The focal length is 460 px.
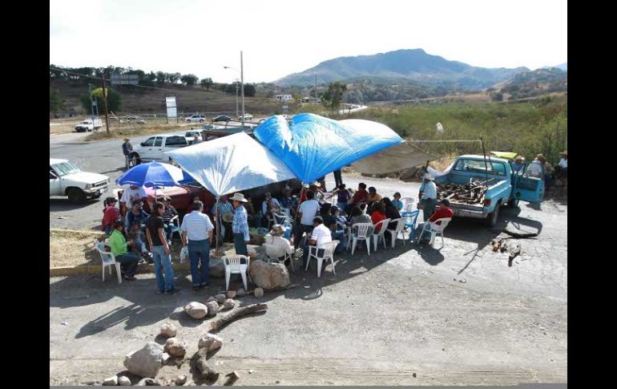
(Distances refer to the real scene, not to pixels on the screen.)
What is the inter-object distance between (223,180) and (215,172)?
31cm

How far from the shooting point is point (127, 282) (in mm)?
8453

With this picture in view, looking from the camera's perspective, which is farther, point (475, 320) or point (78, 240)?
point (78, 240)

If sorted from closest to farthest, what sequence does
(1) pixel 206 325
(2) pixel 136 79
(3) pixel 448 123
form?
(1) pixel 206 325 < (3) pixel 448 123 < (2) pixel 136 79

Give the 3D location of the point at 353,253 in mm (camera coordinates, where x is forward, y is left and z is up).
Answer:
(10188, -1012, -1308)

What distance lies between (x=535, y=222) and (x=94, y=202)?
44.8 ft

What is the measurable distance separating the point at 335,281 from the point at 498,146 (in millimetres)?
16689

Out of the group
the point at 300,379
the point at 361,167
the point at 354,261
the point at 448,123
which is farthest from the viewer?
the point at 448,123

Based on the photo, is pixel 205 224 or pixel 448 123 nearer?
pixel 205 224

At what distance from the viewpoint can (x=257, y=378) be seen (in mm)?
5559

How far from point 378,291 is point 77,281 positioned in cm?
559

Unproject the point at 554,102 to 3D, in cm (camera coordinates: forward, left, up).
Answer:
(3884, -2100, 785)

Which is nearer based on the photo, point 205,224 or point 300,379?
point 300,379

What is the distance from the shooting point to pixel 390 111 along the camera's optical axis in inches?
1734

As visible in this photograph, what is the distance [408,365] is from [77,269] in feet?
21.3

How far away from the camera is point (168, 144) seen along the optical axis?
22.0 m

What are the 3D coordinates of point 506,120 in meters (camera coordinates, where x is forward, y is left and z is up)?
(32.25, -14.03, 5.22)

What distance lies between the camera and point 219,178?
9.34m

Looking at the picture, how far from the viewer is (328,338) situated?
6.51m

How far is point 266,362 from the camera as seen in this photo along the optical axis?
5.92 m

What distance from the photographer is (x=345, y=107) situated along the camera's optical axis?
70.4m

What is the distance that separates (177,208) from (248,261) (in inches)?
139

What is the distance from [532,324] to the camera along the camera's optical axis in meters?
7.01
